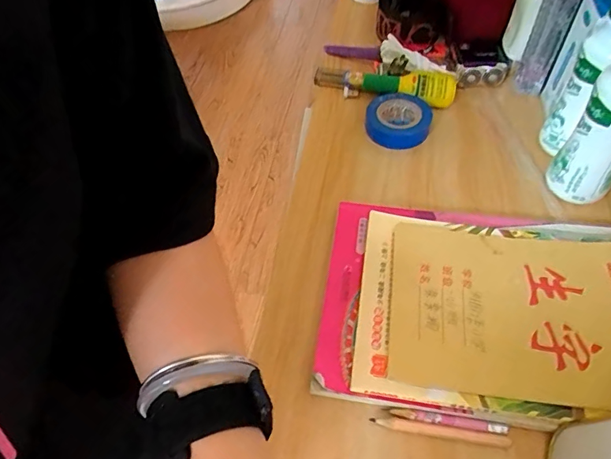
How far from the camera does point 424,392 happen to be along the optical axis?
0.304 meters

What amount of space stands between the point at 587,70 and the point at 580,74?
0.034 ft

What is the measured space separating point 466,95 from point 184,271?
41.4 centimetres

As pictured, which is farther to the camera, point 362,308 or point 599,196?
point 599,196

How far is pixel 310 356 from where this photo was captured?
0.339 meters

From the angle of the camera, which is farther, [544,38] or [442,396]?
[544,38]

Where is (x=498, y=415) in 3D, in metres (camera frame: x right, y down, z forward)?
(0.128, 0.123, 0.300)

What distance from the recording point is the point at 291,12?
2.261 meters

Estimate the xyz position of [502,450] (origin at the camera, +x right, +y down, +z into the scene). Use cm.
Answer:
(12.9, 14.4, 29.6)

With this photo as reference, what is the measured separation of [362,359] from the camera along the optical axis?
321 mm

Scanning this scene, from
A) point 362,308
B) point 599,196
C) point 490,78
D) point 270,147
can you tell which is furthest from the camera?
point 270,147

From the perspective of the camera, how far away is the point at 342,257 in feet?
1.241

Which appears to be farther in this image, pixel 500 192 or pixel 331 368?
pixel 500 192

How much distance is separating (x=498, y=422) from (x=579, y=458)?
1.89 inches

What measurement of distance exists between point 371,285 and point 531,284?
0.399 feet

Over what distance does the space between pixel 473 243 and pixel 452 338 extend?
0.290 ft

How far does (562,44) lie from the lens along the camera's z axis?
0.470 meters

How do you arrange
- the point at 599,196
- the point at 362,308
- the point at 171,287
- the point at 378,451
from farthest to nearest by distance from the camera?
the point at 599,196
the point at 362,308
the point at 378,451
the point at 171,287

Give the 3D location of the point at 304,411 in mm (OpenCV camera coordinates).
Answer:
(-1, 128, 319)

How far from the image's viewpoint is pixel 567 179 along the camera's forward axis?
40.4 cm

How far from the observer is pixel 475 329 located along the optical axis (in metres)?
0.323

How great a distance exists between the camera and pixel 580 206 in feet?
1.359

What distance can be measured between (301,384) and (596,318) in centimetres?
21.7
